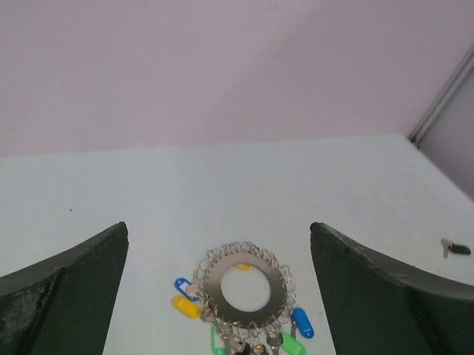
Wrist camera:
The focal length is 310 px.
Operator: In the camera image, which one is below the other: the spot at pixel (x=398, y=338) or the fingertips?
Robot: The spot at pixel (x=398, y=338).
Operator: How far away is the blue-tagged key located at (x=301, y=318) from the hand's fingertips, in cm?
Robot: Approximately 40.9 cm.
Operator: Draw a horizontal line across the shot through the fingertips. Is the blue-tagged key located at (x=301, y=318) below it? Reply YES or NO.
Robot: YES.
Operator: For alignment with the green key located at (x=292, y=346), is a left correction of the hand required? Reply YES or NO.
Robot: NO.
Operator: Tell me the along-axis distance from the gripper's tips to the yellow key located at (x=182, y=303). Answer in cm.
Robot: Approximately 9.6 cm.
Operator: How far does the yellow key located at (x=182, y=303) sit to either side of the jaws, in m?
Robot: Left: 0.059 m.
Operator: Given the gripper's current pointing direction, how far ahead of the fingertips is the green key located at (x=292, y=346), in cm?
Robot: Approximately 3.7 cm.
